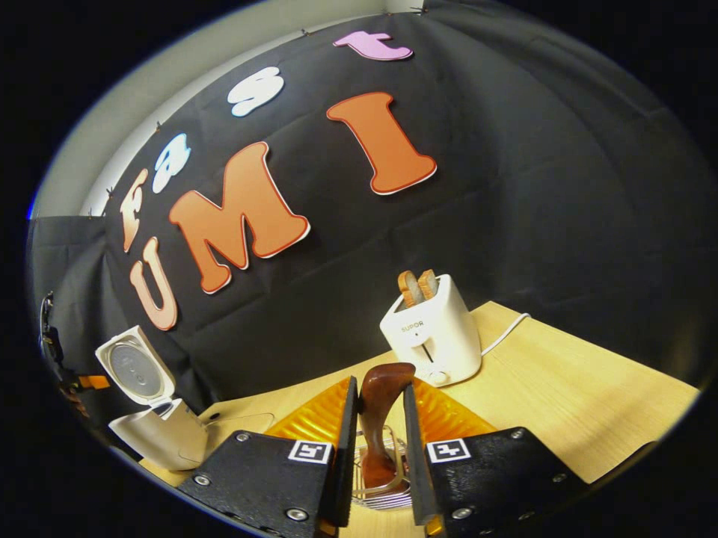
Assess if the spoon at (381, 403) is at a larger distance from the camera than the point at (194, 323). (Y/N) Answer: N
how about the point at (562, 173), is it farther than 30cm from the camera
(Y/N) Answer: Y
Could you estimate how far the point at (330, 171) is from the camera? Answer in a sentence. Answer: In camera coordinates, the point at (330, 171) has a depth of 0.510m.
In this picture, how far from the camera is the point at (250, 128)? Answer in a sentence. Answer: Along the camera's viewing axis, the point at (250, 128) is 0.505m out.
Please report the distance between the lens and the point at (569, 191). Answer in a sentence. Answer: In camera coordinates, the point at (569, 191) has a depth of 0.369m.
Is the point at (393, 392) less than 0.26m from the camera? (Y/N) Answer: Y
